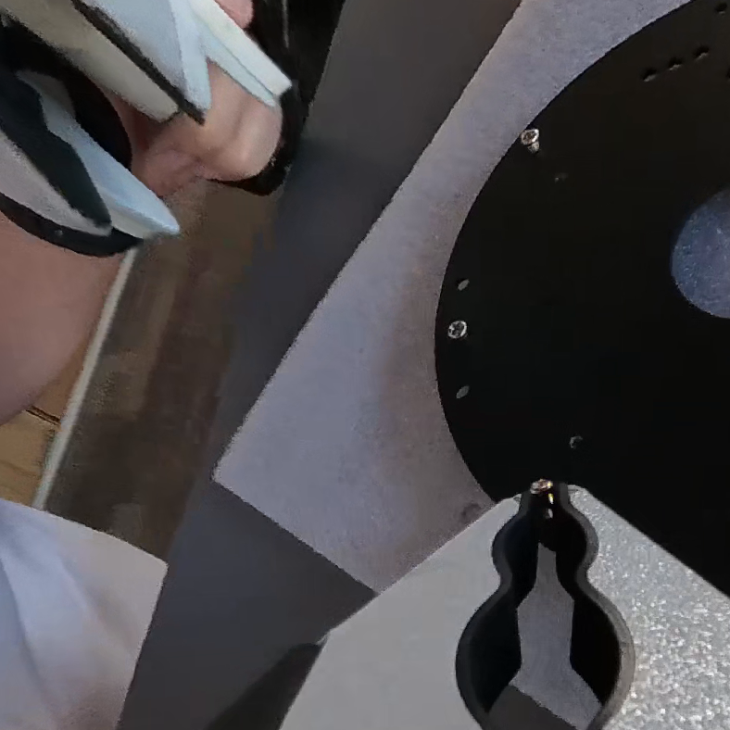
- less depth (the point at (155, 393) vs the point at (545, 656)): point at (545, 656)
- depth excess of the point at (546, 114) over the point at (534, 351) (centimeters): 4
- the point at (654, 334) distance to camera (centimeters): 16
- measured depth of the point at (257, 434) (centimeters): 24
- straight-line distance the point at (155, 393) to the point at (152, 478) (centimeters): 29
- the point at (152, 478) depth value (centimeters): 218
